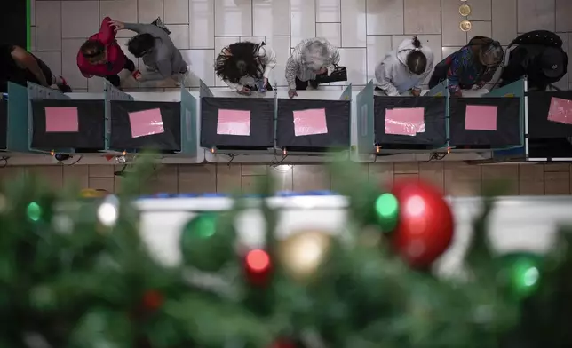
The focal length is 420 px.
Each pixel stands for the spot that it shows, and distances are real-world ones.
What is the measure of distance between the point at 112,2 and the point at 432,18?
3270mm

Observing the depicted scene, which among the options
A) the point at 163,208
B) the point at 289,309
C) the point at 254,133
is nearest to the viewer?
the point at 289,309

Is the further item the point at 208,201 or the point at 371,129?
the point at 371,129

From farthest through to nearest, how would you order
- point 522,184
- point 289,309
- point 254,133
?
point 522,184 > point 254,133 > point 289,309

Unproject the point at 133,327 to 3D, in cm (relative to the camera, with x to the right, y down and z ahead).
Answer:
(-19, 19, 52)

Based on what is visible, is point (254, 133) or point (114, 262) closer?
point (114, 262)

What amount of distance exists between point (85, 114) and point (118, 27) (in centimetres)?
95

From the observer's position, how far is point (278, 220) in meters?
0.57

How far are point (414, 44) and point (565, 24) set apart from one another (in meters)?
2.23

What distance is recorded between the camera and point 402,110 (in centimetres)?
288

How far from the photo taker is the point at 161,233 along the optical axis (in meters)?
0.73

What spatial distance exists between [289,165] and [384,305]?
147 inches

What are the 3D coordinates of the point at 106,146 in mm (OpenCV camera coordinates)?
(-1241, -193, 2922)

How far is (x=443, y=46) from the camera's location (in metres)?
4.28

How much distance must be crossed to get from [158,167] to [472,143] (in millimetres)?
2727

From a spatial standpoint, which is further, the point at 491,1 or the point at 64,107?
the point at 491,1

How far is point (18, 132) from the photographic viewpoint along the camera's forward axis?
9.84 feet

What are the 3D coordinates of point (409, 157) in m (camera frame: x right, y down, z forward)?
(1.05, -0.14, 3.59)

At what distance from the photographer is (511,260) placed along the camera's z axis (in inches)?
20.1

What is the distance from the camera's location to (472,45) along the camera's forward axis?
3164mm

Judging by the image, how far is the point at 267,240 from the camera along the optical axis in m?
0.55

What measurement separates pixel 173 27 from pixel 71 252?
4097 mm

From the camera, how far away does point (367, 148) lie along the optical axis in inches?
124
